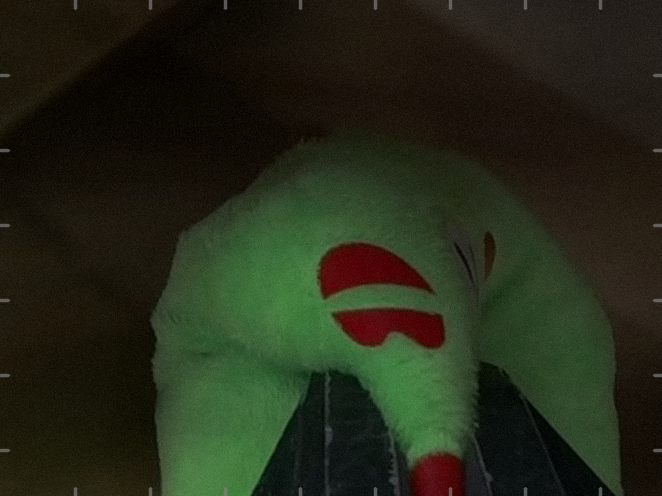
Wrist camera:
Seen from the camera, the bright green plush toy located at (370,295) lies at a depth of 79 mm.
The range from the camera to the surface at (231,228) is 98 mm.
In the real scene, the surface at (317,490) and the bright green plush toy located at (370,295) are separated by 22 mm, point to point.
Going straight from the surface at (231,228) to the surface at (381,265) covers 25 mm.
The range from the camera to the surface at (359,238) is 84 mm.
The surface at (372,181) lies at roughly 93 mm from the camera.
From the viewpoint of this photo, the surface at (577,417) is 116 mm away.
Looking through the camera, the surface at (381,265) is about 81 mm away.
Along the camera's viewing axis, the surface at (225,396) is 95 mm out.
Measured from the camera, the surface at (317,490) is 66 mm away.
